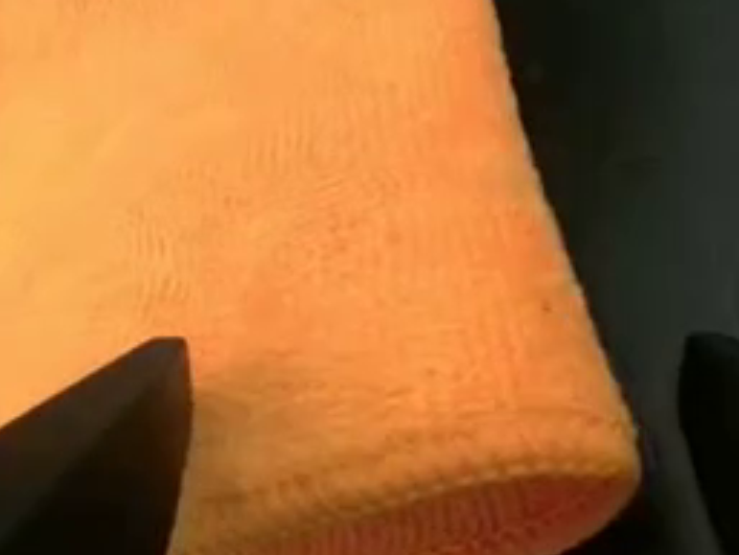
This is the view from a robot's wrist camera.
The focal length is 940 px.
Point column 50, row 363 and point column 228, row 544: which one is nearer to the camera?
Point column 228, row 544

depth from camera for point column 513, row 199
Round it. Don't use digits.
Twelve centimetres

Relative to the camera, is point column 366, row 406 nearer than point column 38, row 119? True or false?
True

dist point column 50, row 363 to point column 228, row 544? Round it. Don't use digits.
Five centimetres

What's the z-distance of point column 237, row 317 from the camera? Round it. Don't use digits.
Thirteen centimetres

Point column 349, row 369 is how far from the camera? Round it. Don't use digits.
Twelve centimetres

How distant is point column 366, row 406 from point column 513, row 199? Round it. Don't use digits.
Three centimetres

